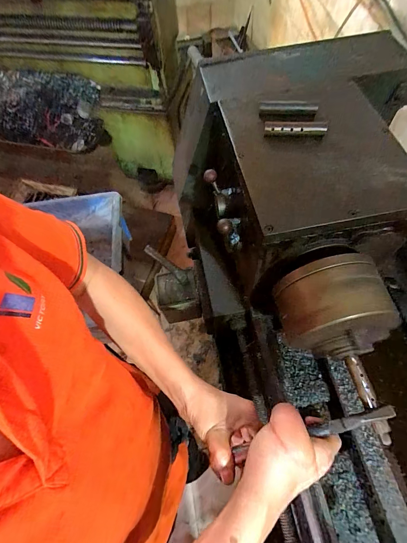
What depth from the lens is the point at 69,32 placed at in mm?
1176

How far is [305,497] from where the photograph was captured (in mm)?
369

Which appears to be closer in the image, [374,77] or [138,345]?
[138,345]

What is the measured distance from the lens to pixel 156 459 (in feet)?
1.06

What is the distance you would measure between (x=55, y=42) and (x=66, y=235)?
4.465 feet

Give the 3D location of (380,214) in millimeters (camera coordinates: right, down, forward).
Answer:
(190, -61, 315)

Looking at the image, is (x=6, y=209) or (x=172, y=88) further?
(x=172, y=88)

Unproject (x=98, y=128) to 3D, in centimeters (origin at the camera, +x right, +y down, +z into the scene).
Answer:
(-59.8, -81.5, 167.4)

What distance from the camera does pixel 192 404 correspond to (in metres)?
0.33

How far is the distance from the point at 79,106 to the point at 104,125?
1.034 feet

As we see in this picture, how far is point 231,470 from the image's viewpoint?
28.8 centimetres

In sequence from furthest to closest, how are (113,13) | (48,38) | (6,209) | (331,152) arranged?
(48,38)
(113,13)
(331,152)
(6,209)

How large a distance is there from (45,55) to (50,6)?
231 mm

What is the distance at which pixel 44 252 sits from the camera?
0.30 meters

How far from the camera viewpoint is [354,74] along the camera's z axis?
0.43m

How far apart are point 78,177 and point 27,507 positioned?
2.12m

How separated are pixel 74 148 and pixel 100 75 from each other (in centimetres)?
42.5

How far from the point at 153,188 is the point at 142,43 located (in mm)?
785

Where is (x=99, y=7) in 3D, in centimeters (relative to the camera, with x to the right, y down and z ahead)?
(-38.6, -97.4, 108.3)

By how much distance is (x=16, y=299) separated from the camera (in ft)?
0.69

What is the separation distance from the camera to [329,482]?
1.341 ft

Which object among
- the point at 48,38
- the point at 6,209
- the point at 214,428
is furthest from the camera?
the point at 48,38

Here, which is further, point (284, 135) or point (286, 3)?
point (286, 3)
